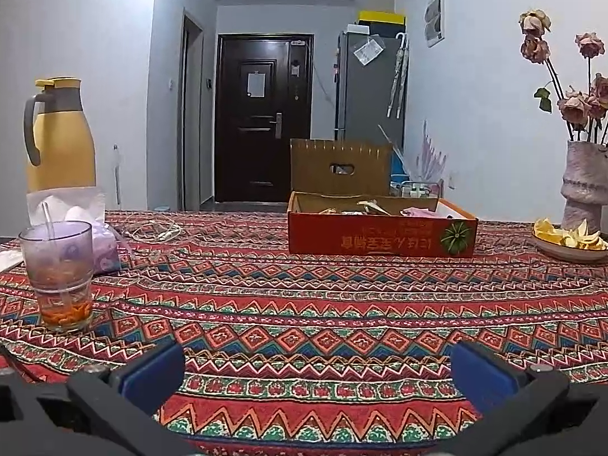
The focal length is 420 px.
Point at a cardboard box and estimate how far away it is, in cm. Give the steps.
Location: (314, 233)
Endpoints: (288, 222), (476, 229)
Apparent size = √((476 - 288)² + (229 - 222)²) = 188 px
Real size ≈ 32.2 cm
Depth = focal length · real size / apparent size = 420 · 32.2 / 188 = 71.9 cm
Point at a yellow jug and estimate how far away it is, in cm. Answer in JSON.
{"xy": [59, 144], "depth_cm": 60.9}
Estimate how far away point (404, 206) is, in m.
0.903
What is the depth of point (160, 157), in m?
3.182
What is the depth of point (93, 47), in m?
2.599
